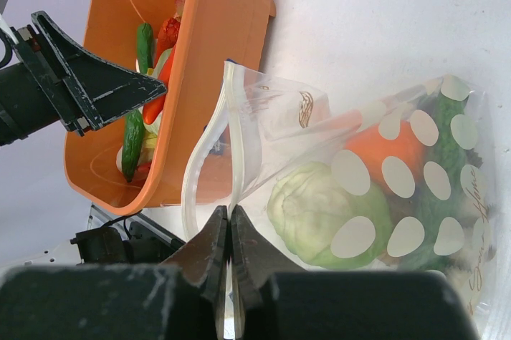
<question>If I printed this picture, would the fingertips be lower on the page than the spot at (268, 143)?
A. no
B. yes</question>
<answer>B</answer>
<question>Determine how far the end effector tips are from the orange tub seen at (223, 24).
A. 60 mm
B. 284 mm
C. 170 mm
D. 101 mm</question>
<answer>B</answer>
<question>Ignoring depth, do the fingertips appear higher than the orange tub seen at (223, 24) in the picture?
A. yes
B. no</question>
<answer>B</answer>
